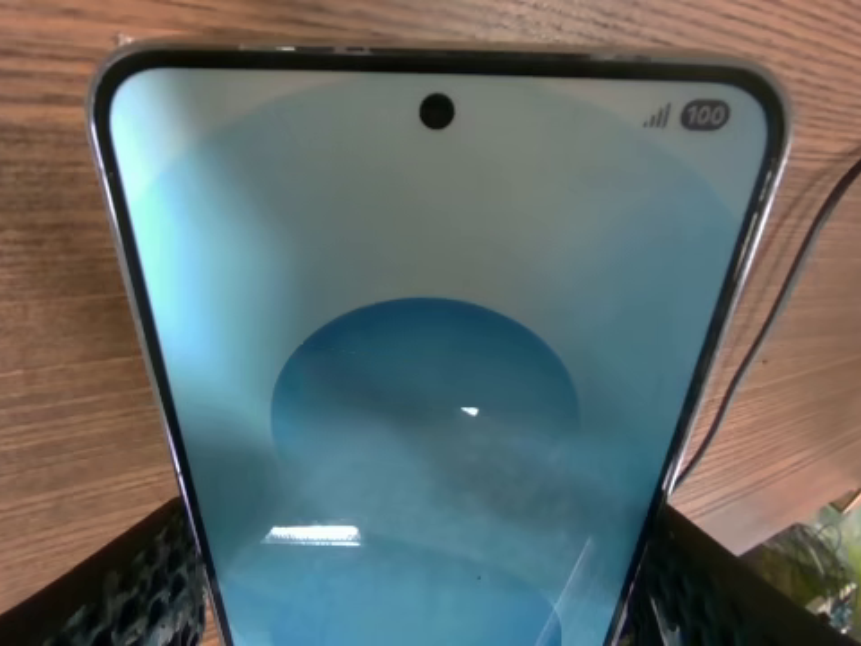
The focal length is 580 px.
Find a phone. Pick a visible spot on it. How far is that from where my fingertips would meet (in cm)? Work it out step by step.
Where the fingertips would meet: pixel (413, 530), depth ≈ 9.5 cm
Phone: pixel (436, 230), depth ≈ 6.1 cm
Ahead = object depth - fingertip depth = 6.1 - 9.5 = -3.4 cm
Right of the fingertips ≈ 0.3 cm
Down from the fingertips ≈ -4.4 cm
Total distance = √(ahead² + right² + down²) = √((-3.4)² + 0.3² + (-4.4)²) = 5.6 cm
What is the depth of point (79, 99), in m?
0.086
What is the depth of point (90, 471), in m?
0.125
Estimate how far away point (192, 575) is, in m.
0.085
